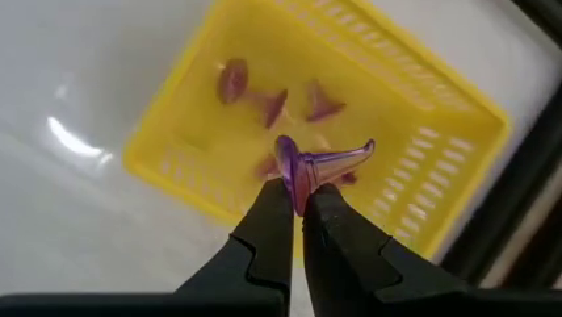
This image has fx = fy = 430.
**Question:** Could you figure out which of the point at (349,92) and the point at (15,155) is farther away?
**Answer:** The point at (349,92).

**Question:** Find out if the point at (430,108) is farther than 0.13 metres from the camera
(Y/N)
**Answer:** Y.

**Question:** At what distance from the camera does the point at (340,41) appear?
**Answer:** Roughly 0.221 metres.

**Question:** Is the point at (107,71) nearer than 0.3 metres to the camera or not? (Y/N)
**Answer:** Y.

**Question:** How far into the scene is the point at (519,286), counting from the camera?
**Answer:** Roughly 0.300 metres.

**Question:** Give me the depth of the point at (95,88).
**Answer:** Roughly 0.211 metres.

